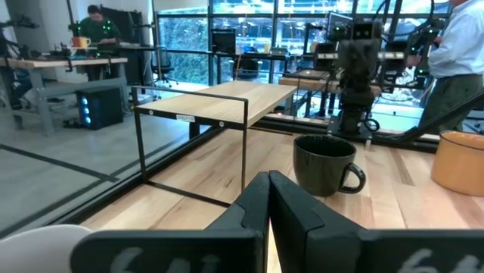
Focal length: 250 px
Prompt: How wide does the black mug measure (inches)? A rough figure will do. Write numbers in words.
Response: four inches

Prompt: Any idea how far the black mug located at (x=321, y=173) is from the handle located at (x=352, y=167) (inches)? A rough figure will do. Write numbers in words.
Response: two inches

